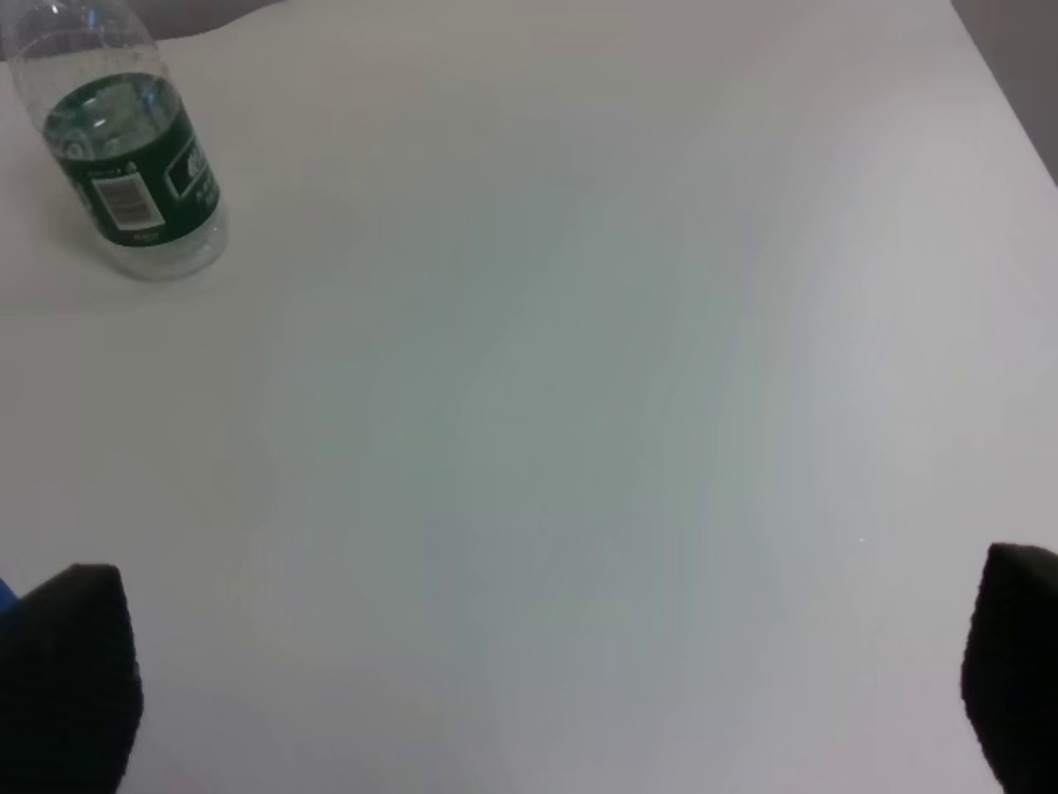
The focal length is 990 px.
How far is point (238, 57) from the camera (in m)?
0.56
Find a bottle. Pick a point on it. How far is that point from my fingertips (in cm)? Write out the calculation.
Where the fingertips would meet: at (564, 658), depth ≈ 12.0 cm
Bottle: at (123, 166), depth ≈ 40.5 cm
Ahead = object depth - fingertip depth = 40.5 - 12.0 = 28.5 cm
Right of the fingertips ≈ -16.7 cm
Down from the fingertips ≈ -12.6 cm
Distance = sqrt(ahead^2 + right^2 + down^2) = sqrt(28.5^2 + (-16.7)^2 + (-12.6)^2) = 35.4 cm
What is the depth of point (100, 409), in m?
0.41
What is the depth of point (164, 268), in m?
0.45
